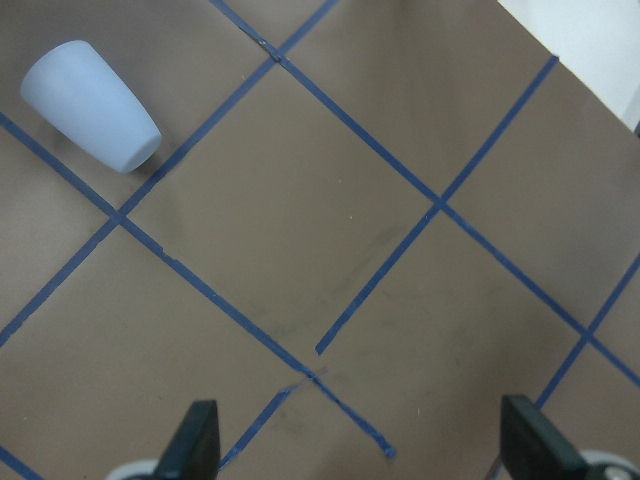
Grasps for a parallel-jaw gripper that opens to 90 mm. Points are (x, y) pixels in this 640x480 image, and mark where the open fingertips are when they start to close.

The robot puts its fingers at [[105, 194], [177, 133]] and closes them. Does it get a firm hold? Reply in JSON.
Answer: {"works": false, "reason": "slips"}

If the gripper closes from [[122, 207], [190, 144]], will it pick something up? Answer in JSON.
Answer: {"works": false, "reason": "misses"}

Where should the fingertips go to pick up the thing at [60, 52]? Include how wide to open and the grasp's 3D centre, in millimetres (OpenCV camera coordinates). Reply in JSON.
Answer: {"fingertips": [[61, 146], [136, 80]], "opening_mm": 90, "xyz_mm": [-203, -118, 424]}

